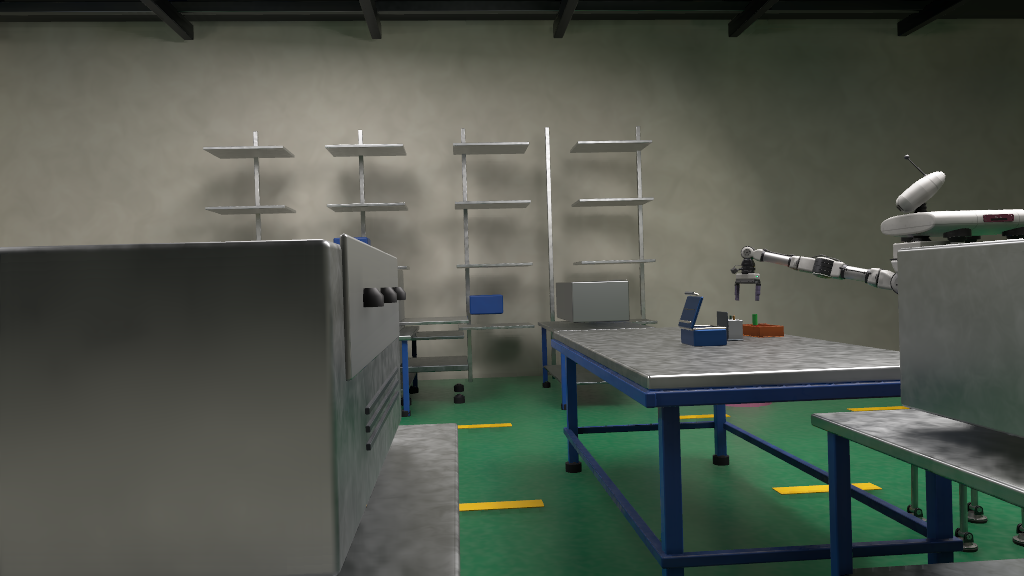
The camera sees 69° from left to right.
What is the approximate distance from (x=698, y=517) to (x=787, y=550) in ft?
3.94

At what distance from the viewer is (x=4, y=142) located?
8.85 meters

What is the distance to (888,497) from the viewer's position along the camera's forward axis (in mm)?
3858

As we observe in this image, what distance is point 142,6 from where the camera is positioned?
8.34 meters

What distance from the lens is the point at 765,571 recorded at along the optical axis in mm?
2939

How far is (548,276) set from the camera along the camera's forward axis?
9341mm

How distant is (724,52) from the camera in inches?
373.90

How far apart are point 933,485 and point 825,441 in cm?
280.5

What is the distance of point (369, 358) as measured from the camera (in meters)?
1.32

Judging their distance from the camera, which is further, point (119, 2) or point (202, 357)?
point (119, 2)

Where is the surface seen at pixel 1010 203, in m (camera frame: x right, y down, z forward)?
(6.483, -1.099, 9.790)

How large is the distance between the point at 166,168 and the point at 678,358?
26.071 ft

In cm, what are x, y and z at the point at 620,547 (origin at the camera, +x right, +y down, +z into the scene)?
(46.8, 112.0, 325.0)

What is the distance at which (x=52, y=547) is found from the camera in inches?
38.00

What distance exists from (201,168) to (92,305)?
878.2 centimetres

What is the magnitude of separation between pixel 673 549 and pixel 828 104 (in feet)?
28.18

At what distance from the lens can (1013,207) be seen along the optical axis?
9.79m

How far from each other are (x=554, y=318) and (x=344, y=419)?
793.6cm

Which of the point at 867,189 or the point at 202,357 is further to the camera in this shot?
the point at 867,189

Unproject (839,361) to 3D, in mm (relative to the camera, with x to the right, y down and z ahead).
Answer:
(1134, 254, 2606)

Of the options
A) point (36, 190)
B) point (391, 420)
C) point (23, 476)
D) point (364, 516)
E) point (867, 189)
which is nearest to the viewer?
point (23, 476)

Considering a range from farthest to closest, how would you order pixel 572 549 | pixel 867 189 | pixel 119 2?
pixel 867 189
pixel 119 2
pixel 572 549

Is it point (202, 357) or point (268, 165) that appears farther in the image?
point (268, 165)
